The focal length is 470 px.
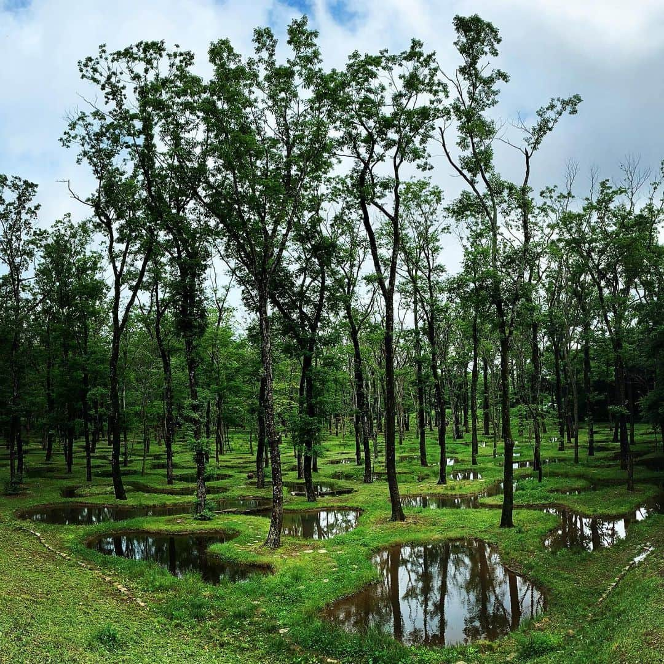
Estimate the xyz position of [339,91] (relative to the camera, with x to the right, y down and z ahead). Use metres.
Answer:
(0.35, -10.85, 21.06)

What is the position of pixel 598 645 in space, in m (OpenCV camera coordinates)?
(5.47, 6.44, 9.59)

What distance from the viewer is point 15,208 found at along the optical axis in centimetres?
3097

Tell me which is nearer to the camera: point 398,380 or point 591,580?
point 591,580

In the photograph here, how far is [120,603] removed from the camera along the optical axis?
12664 mm

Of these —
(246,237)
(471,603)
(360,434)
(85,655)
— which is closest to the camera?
(85,655)

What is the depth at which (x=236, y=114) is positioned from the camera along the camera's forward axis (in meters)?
19.6

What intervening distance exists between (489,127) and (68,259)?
115 feet

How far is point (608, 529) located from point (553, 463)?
18.2 meters

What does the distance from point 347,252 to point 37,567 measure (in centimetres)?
2443

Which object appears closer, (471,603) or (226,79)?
(471,603)

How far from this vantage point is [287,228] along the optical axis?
20.5 m

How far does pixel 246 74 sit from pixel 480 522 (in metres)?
22.5

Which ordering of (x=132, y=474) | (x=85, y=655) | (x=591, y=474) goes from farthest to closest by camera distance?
(x=132, y=474) > (x=591, y=474) > (x=85, y=655)

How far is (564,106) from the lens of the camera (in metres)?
21.1

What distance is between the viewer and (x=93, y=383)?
39875mm

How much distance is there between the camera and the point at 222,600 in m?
13.1

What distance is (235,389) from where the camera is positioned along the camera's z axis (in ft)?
123

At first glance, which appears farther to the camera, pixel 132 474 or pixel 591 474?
pixel 132 474

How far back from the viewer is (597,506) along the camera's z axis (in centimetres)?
2344

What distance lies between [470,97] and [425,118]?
82.6 inches

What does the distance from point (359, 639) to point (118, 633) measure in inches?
211

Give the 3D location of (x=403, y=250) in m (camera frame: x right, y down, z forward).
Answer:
(4.96, -5.69, 32.66)
